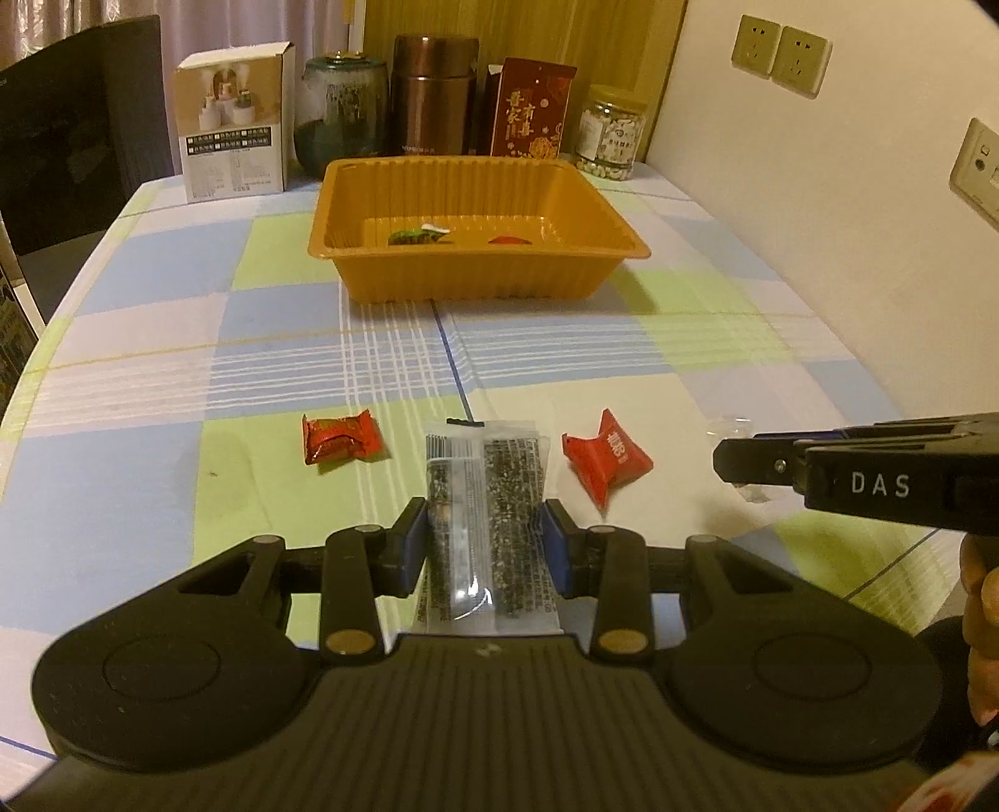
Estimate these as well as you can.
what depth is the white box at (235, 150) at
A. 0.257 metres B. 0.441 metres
B.

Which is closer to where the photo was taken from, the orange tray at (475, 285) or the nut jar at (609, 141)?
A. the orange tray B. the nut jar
A.

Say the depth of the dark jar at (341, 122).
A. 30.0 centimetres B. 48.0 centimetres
B.

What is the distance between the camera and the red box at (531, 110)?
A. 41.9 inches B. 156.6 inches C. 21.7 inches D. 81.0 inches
C.

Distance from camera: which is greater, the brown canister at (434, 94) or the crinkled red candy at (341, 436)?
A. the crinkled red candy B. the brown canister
B.

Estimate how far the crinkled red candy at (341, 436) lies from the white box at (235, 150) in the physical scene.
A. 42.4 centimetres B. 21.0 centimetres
A.

